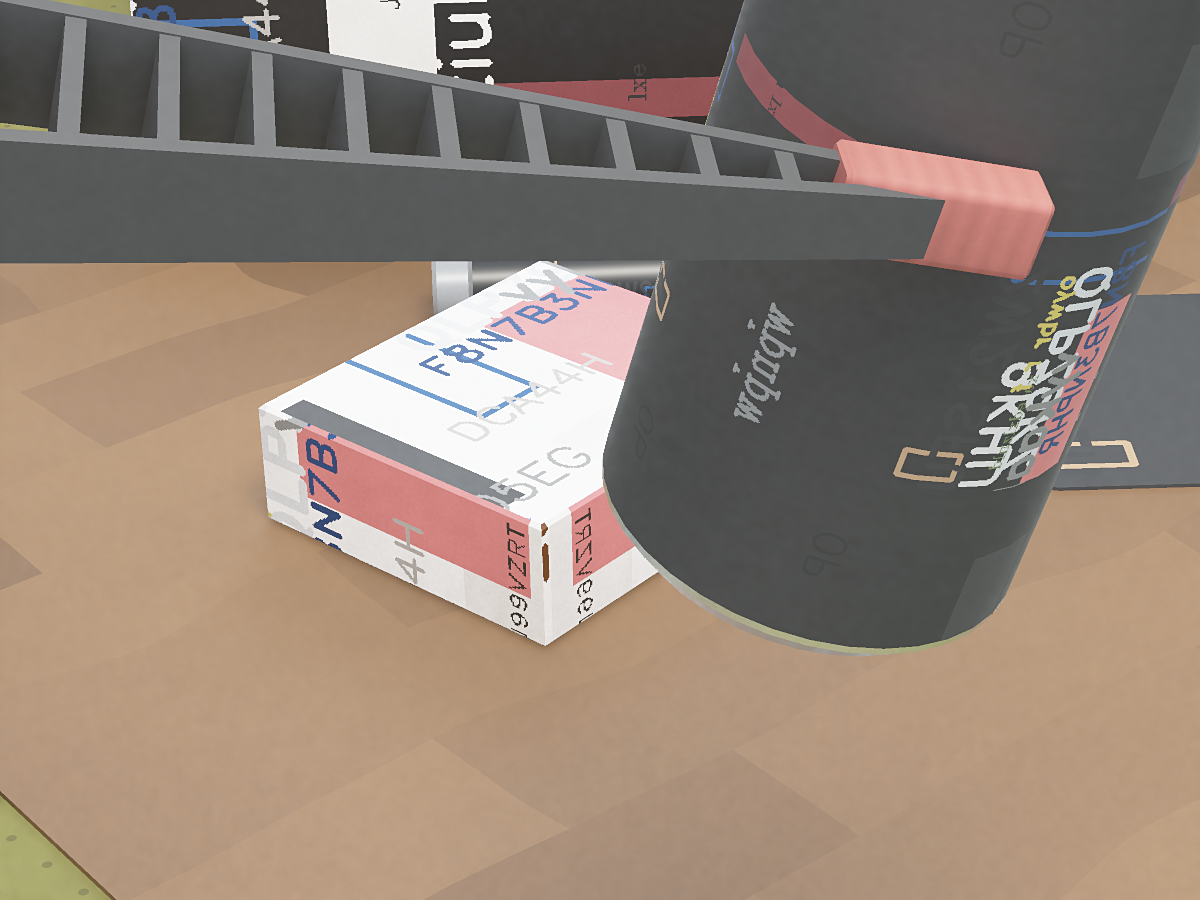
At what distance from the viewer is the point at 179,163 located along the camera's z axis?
248 millimetres

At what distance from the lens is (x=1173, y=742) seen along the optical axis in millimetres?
496

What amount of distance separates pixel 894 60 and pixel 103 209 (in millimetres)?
85

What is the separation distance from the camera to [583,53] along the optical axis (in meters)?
0.701

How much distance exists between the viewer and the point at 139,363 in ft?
2.063

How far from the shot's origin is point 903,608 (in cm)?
32.5

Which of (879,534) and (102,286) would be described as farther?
(102,286)

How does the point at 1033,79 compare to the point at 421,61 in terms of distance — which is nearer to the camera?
the point at 1033,79

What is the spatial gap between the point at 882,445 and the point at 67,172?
0.341 feet

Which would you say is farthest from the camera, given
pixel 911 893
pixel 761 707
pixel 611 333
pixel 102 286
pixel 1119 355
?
pixel 102 286

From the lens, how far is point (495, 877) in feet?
1.531

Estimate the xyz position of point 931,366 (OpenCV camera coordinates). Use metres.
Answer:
(0.036, -0.009, 0.303)

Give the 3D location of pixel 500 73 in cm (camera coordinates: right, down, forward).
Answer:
(-2.5, -9.5, 70.3)

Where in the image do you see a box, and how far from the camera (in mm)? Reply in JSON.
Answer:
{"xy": [473, 452], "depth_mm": 537}

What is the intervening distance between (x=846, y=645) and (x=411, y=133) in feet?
0.293

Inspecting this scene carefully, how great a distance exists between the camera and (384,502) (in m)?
0.540

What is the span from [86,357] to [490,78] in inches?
5.32

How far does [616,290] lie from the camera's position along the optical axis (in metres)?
0.596
